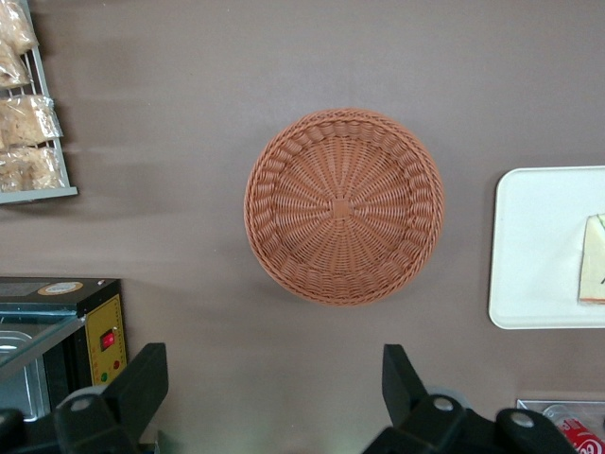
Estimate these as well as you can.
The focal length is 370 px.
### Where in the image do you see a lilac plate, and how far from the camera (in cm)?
not in view

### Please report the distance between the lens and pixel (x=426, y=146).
57.2 centimetres

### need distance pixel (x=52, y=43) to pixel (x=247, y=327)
55.1 centimetres

